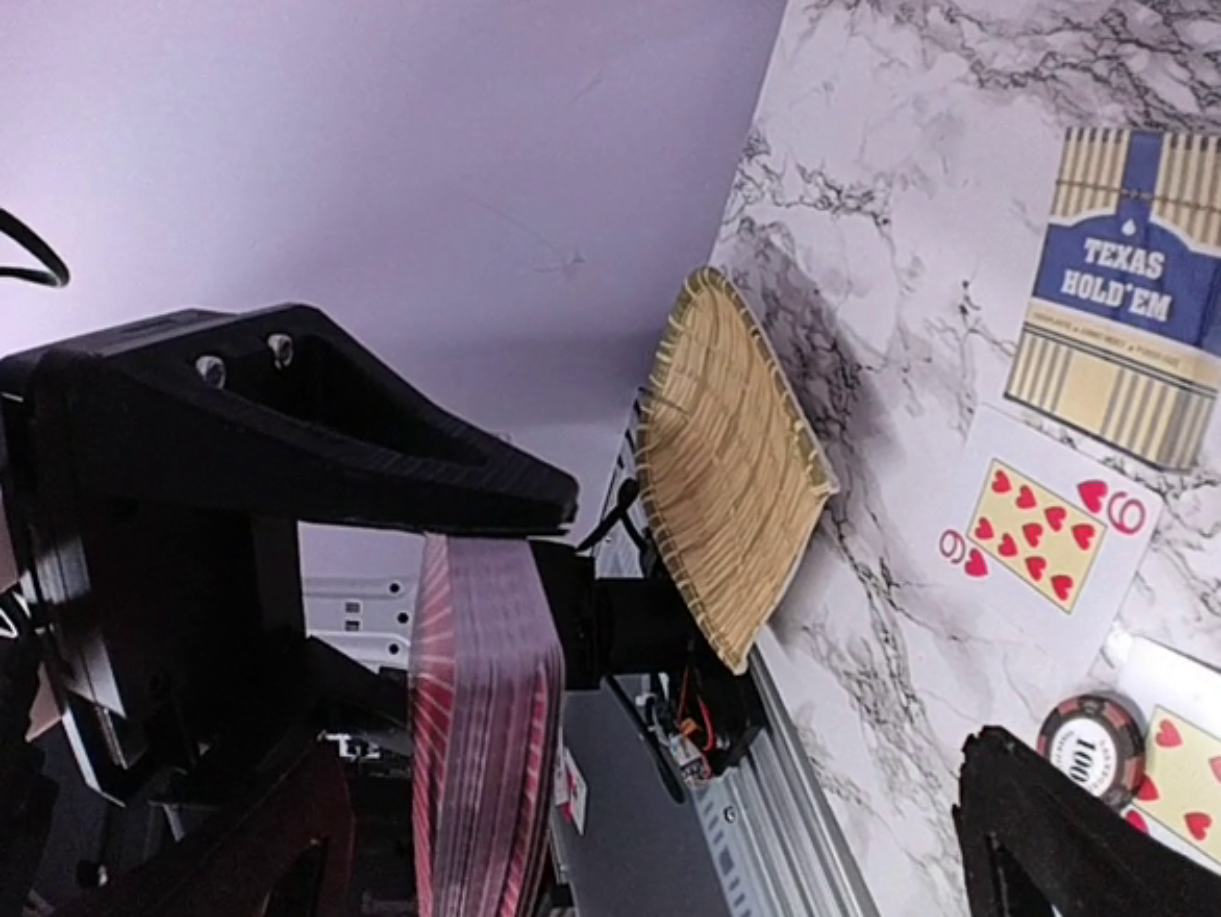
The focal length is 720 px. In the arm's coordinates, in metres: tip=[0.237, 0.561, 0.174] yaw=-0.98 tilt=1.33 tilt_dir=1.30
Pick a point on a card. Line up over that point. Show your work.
Card: pixel (1049, 532)
Where the gripper would land: (1197, 684)
Error right in the image ≈ -0.048 m
Error up in the image ≈ 0.055 m
Image right, in the arm's axes = (cos(yaw), sin(yaw)) = (cos(-0.98), sin(-0.98)) = (0.557, -0.830)
Image up, in the arm's axes = (-sin(yaw), cos(yaw)) = (0.830, 0.557)
Move = error right * image right + error up * image up = -0.048 * (0.557, -0.830) + 0.055 * (0.830, 0.557) = (0.019, 0.070) m
Goal = tip + move = (0.237, 0.561) + (0.019, 0.070) = (0.256, 0.631) m
Length of the move = sqrt(0.019^2 + 0.070^2) = 0.073 m
Lined up already (within 0.02 m)? 0.073 >= 0.02, so no
